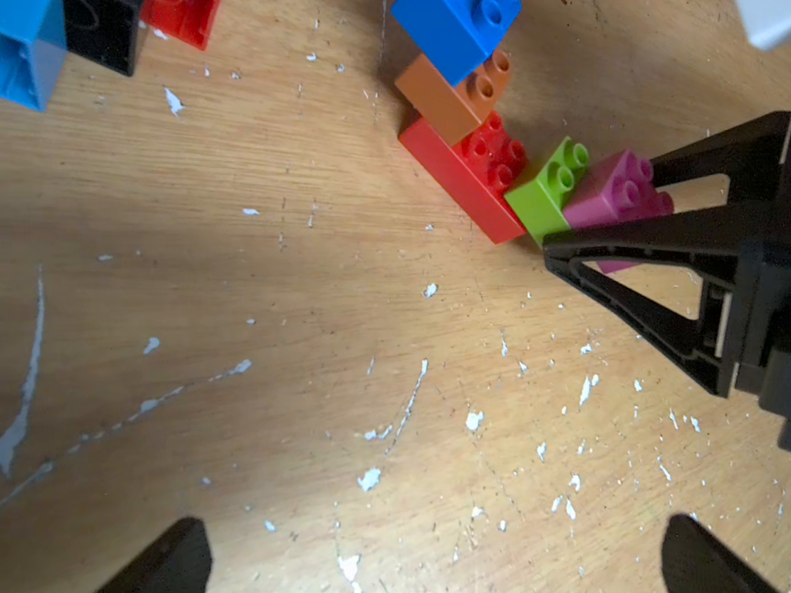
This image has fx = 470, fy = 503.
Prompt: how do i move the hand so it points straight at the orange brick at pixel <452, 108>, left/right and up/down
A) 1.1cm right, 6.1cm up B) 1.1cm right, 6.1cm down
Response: A) 1.1cm right, 6.1cm up

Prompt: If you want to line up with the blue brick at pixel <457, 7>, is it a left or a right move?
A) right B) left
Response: A) right

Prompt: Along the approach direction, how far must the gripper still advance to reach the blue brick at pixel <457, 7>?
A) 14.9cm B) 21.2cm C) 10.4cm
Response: C) 10.4cm

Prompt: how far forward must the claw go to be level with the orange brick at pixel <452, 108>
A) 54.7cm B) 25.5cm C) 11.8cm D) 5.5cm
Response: C) 11.8cm

